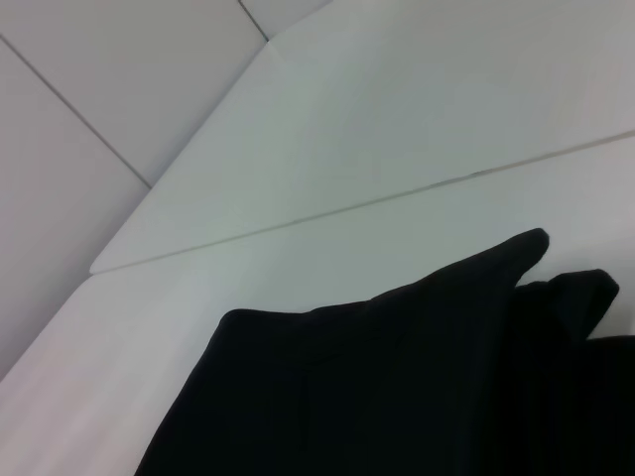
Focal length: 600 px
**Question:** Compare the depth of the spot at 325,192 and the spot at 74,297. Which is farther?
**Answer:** spot at 74,297

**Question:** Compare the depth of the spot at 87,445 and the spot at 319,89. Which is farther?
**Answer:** spot at 319,89

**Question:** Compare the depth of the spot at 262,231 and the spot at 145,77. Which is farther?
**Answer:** spot at 145,77

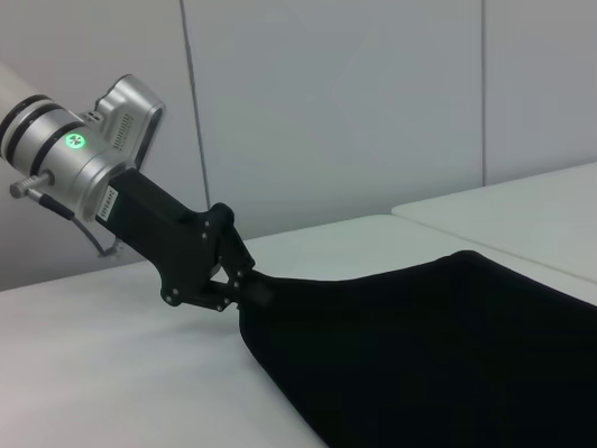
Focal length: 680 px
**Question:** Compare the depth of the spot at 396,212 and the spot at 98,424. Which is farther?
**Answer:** spot at 396,212

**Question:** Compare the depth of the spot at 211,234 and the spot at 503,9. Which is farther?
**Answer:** spot at 503,9

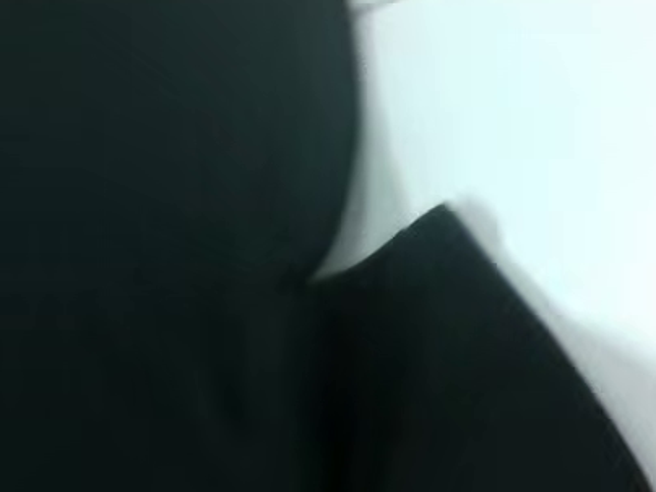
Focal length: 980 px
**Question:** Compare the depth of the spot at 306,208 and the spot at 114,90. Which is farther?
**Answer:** spot at 114,90

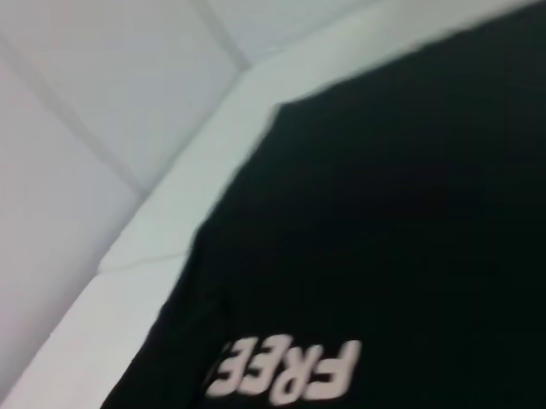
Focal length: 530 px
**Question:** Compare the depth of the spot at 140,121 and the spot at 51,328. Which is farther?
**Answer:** spot at 140,121

